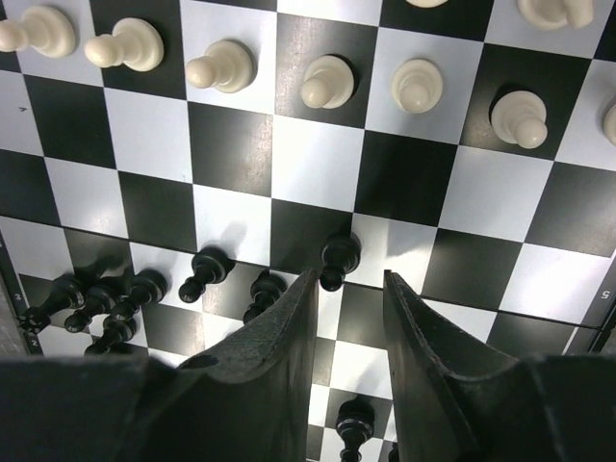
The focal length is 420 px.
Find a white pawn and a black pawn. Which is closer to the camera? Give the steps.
White pawn: pixel (43, 31), depth: about 13.3 cm
Black pawn: pixel (211, 262), depth: about 17.0 cm
Comparison: 13.3 < 17.0
Closer to the camera: white pawn
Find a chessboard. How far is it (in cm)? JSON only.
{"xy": [128, 168], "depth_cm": 16.1}
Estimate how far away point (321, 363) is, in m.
0.196
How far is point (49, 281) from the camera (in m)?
0.199
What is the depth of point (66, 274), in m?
0.194
